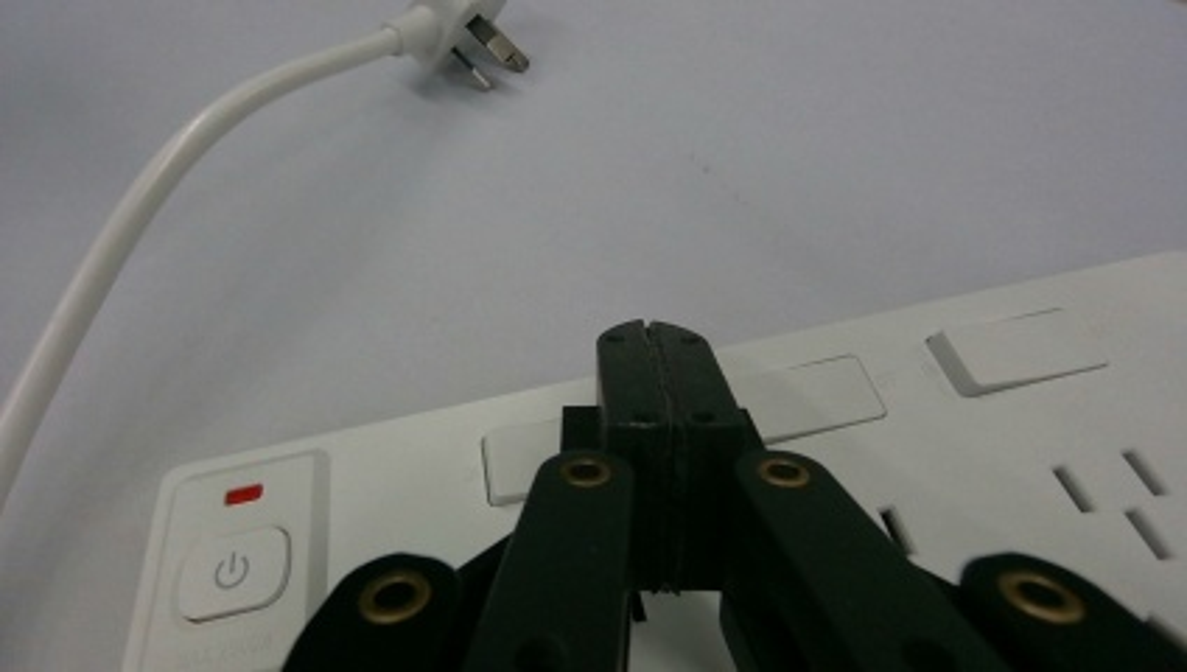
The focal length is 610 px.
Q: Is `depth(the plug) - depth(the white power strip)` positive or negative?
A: Positive.
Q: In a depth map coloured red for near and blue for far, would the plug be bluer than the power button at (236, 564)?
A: Yes.
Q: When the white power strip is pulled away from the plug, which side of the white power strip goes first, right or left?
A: Right.
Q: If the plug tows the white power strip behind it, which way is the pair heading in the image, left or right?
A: Left.
